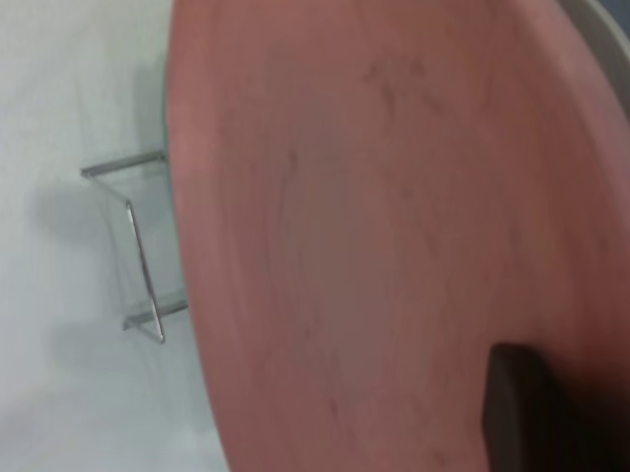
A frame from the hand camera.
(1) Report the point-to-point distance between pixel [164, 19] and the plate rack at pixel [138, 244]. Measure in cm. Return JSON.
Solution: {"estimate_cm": 13.0}
